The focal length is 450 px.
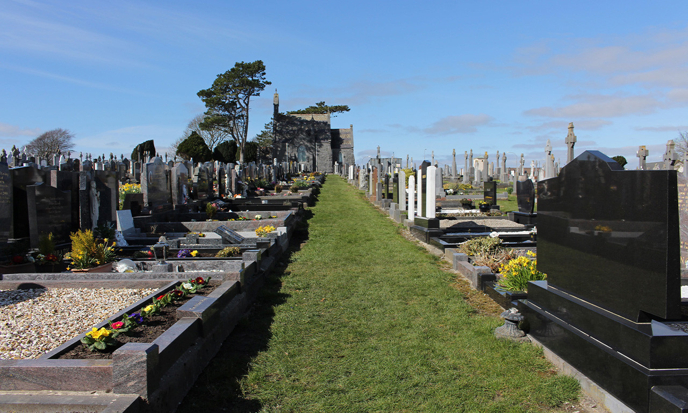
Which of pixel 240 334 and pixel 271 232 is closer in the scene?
pixel 240 334

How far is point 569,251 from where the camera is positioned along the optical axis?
4160 mm

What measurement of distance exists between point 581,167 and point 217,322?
3.74m

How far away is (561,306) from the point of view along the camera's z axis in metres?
4.17

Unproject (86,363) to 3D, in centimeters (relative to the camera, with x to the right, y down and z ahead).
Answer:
(-180, 110, 318)

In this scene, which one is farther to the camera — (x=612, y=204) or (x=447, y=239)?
(x=447, y=239)

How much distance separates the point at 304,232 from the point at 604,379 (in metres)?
9.00

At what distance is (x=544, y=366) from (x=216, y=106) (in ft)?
174

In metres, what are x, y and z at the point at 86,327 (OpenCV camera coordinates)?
(-2.46, 1.15, 4.35)

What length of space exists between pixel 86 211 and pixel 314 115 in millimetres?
58224

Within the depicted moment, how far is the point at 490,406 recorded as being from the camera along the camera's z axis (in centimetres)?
343

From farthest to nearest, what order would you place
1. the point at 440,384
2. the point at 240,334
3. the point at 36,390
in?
1. the point at 240,334
2. the point at 440,384
3. the point at 36,390

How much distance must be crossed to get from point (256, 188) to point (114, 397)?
1905cm

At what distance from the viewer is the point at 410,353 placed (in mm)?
4387

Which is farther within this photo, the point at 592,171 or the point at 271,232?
the point at 271,232

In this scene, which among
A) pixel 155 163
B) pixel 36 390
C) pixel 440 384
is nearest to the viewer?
pixel 36 390

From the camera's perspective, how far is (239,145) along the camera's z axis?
185 feet

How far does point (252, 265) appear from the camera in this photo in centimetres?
646

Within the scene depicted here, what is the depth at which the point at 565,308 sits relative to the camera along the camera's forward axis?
162 inches

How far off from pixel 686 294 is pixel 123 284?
6758mm

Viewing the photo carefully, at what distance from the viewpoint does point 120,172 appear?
21.8 m

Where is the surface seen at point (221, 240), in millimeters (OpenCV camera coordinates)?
(-2345, 655, 8719)

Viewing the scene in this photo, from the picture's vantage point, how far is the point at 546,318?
14.3ft
